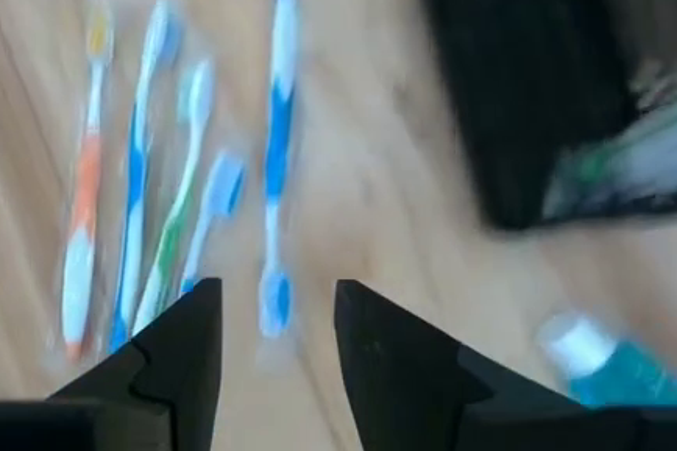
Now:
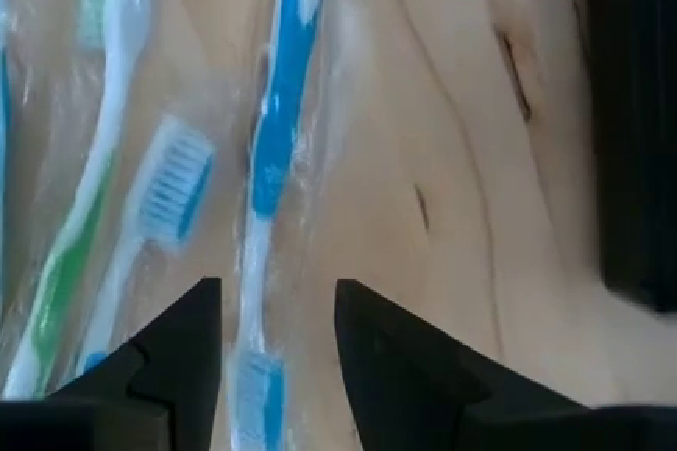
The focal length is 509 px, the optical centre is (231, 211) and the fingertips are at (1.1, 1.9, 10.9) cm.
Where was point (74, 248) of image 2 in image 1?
[178, 216]
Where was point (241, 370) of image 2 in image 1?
[265, 280]
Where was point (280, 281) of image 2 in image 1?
[285, 232]
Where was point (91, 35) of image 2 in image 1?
[183, 116]
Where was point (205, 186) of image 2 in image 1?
[240, 185]
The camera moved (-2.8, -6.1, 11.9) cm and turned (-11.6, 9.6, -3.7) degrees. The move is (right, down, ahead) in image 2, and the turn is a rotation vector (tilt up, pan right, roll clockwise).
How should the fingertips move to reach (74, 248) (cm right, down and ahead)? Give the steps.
Same point in image 1: (178, 216)
Lens distortion: small
Without the rotation = (178, 216) rotated by (11.6, -9.6, 3.7) degrees = (90, 103)
Parallax in y = 103 - 248 = -145 px
Pixels from centre = 103 - 211 = -108 px
Depth = (focal length * move down - pixels from centre * move ahead) / parallax = (509 * (-6.1) - (-108) * 11.9) / (-145) = (-3104.9 - (-1285.2)) / (-145) = -1819.7 / (-145) = 12.5 cm
Right of the camera = (x - centre x) * depth / focal length = (74 - 231) * 12.5 / 509 = -3.9 cm
Down from the camera = (y - centre y) * depth / focal length = (248 - 211) * 12.5 / 509 = 0.9 cm
Offset = (right, down, depth) - fingertips = (-3.9, 0.9, 12.5) - (1.1, 1.9, 10.9) = (-5.0, -1.0, 1.6) cm
Is that point where the fingertips would close? no
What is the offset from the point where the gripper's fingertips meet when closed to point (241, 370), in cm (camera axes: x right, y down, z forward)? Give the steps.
Same point in image 1: (265, 280)
Lens distortion: small
Without the rotation = (265, 280) rotated by (11.6, -9.6, 3.7) degrees = (178, 176)
Parallax in y = 176 - 370 = -194 px
Pixels from centre = 176 - 211 = -35 px
Depth = (focal length * move down - pixels from centre * move ahead) / parallax = (509 * (-6.1) - (-35) * 11.9) / (-194) = (-3104.9 - (-416.5)) / (-194) = -2688.4 / (-194) = 13.9 cm
Right of the camera = (x - centre x) * depth / focal length = (241 - 231) * 13.9 / 509 = 0.3 cm
Down from the camera = (y - centre y) * depth / focal length = (370 - 211) * 13.9 / 509 = 4.3 cm
Offset = (right, down, depth) - fingertips = (0.3, 4.3, 13.9) - (1.1, 1.9, 10.9) = (-0.8, 2.4, 3.0) cm
Is that point where the fingertips would close? no
